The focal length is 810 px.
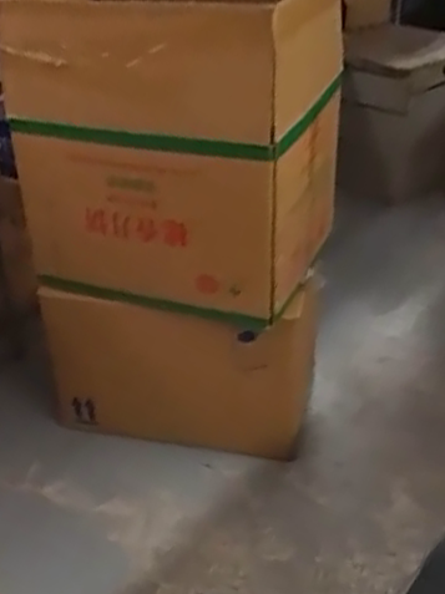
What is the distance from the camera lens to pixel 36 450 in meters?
1.898

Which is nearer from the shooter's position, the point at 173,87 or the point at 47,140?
the point at 173,87

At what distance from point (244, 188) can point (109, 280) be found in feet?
1.395

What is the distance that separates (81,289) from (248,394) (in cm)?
43.7

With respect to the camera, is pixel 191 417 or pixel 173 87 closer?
pixel 173 87

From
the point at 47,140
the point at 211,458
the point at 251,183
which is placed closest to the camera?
the point at 251,183

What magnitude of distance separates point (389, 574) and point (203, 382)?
54.9 cm

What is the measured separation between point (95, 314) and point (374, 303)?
3.514 ft

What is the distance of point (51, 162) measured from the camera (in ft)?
5.473

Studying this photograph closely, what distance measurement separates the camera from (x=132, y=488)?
1.754m

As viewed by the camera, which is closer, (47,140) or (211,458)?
(47,140)

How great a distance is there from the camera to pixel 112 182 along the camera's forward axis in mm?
1586

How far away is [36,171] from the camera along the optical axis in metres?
1.708

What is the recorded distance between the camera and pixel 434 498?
1782 millimetres

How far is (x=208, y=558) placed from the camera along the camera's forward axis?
5.205ft

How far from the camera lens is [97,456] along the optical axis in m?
1.868

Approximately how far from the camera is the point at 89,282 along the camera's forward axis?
69.91 inches

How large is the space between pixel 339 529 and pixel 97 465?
566 mm

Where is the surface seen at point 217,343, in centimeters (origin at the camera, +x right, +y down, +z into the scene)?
(-1.2, 9.8, 170.9)

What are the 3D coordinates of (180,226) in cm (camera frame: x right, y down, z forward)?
(-8.4, -13.3, 159.5)

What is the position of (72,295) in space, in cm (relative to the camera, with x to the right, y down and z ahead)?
(-33.6, -0.3, 181.3)

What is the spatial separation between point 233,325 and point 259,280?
0.475 feet

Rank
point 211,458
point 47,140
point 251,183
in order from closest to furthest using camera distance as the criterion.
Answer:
point 251,183 → point 47,140 → point 211,458
